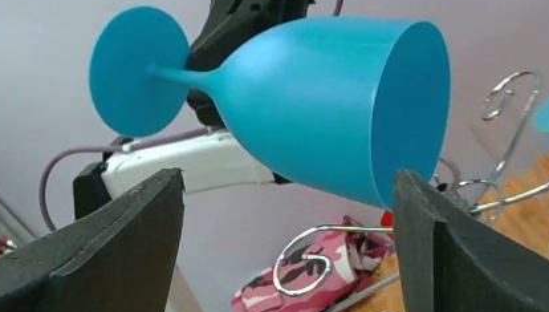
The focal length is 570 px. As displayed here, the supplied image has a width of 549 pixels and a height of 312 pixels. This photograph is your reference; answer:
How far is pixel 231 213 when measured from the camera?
102.0 centimetres

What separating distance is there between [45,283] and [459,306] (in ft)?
0.188

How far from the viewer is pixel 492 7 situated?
0.866m

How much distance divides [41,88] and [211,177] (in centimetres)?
51.3

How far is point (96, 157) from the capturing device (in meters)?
0.983

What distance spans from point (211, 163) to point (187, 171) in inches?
1.15

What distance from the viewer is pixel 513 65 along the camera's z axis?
89.8cm

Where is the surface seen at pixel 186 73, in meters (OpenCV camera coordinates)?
(-0.049, -0.046, 0.319)

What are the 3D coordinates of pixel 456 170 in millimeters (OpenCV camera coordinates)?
(290, 23, 895)

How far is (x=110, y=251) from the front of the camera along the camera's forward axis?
0.097 m

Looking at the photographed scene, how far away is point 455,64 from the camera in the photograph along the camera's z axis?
0.903 meters

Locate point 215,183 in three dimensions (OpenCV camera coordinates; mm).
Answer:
(-57, 26, 571)

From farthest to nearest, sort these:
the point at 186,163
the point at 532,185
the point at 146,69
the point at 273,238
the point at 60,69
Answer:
the point at 273,238, the point at 60,69, the point at 532,185, the point at 186,163, the point at 146,69

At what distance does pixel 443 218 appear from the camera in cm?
10.3

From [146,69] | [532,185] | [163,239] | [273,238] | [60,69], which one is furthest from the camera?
[273,238]

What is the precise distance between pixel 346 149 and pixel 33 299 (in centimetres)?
15.5

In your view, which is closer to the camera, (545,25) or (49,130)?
(545,25)

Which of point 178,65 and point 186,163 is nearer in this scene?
point 178,65

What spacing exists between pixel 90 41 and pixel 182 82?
2.160ft

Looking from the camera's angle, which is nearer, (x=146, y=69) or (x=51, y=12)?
(x=146, y=69)

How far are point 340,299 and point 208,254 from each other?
0.258 meters

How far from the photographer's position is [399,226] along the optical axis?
13.4 centimetres

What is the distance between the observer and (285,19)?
16.53 inches
